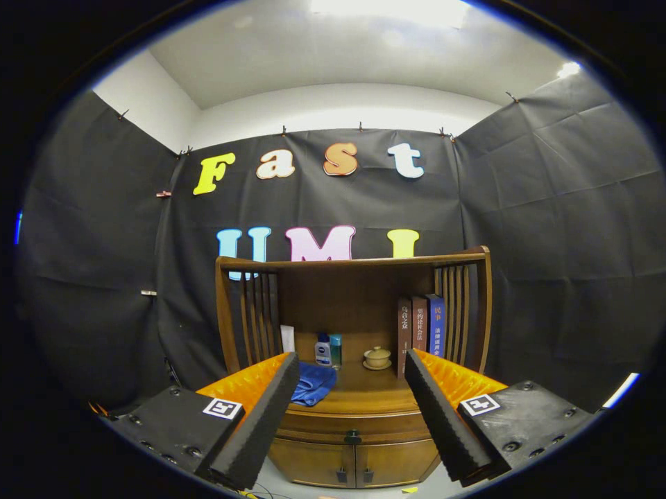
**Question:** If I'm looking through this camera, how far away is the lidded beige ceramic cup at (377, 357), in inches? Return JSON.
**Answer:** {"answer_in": 22.9}

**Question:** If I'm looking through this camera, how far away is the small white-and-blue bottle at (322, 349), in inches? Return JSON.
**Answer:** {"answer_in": 25.6}

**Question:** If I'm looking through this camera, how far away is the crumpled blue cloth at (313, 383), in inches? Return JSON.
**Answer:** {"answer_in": 17.2}

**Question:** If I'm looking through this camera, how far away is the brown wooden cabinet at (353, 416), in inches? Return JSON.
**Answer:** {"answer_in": 13.7}

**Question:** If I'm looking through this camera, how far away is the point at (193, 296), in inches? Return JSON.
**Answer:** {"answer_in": 42.4}

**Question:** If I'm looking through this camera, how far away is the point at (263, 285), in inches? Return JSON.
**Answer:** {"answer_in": 26.1}

